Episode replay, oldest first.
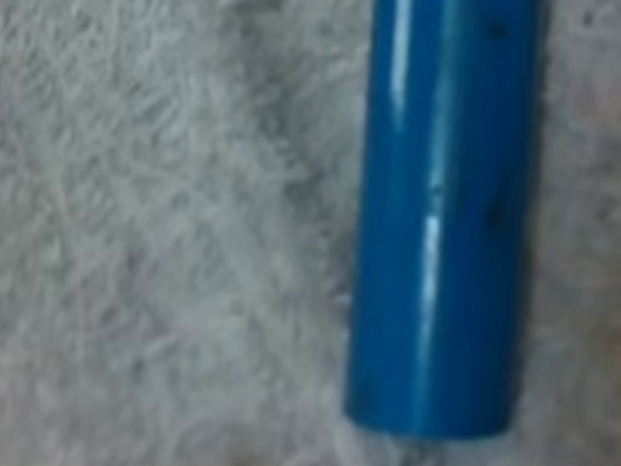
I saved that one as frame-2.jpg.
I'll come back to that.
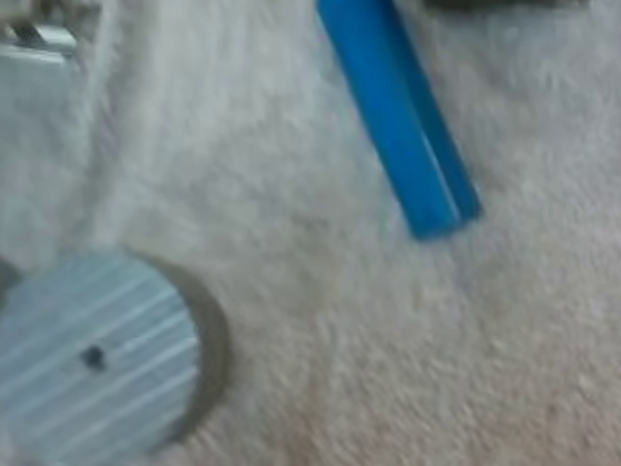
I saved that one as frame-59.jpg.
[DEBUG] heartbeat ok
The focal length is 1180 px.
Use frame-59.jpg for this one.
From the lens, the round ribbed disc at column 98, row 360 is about two hundred sixty-six millimetres away.
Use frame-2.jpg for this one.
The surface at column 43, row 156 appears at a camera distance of one hundred sixty-two millimetres.
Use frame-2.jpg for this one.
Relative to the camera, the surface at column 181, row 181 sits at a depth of one hundred fifty millimetres.
